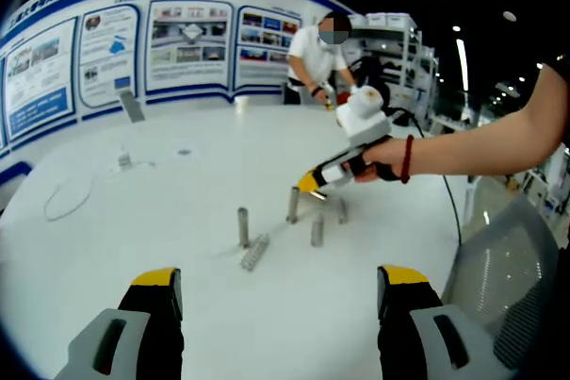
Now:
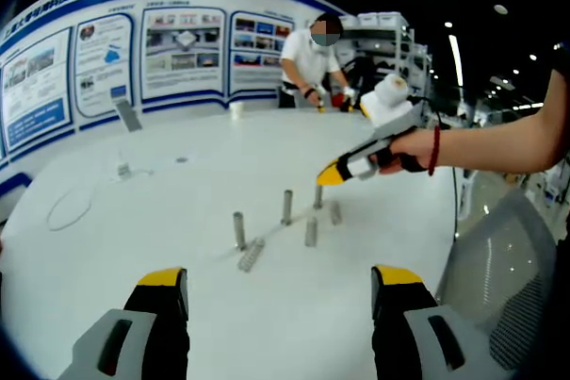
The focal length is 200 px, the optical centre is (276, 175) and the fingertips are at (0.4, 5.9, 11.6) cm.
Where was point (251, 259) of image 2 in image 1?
[254, 257]
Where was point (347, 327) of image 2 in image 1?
[349, 328]
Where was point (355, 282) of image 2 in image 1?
[360, 283]
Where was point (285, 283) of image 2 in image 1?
[290, 283]
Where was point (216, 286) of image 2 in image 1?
[217, 285]
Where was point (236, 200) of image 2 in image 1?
[240, 195]
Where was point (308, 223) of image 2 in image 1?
[314, 221]
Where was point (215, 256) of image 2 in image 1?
[216, 254]
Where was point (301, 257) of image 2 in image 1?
[305, 257]
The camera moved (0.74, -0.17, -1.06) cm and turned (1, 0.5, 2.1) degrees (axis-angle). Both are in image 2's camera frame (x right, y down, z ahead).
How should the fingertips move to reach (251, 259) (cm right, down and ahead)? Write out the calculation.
Same point in image 1: (254, 257)
Lens distortion: small
Without the rotation = (254, 257) rotated by (-1, -0.5, -2.1) degrees = (255, 262)
Shift in x = 255 - 251 = 4 px, too small to triangulate
Depth by eye ≈ 23.8 cm
Right of the camera ≈ -3.1 cm
Down from the camera ≈ 10.6 cm
From the fingertips = (right, down, depth) - fingertips = (-3.1, 10.6, 23.8) - (0.4, 5.9, 11.6) = (-3.5, 4.7, 12.2) cm
Between the fingers? no
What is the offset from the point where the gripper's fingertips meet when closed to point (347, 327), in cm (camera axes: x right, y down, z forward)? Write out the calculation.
Same point in image 1: (349, 328)
Lens distortion: too large to triangulate
Depth by eye ≈ 15.3 cm
Right of the camera ≈ 7.3 cm
Down from the camera ≈ 15.7 cm
From the fingertips = (right, down, depth) - fingertips = (7.3, 15.7, 15.3) - (0.4, 5.9, 11.6) = (6.9, 9.8, 3.7) cm
Between the fingers? no
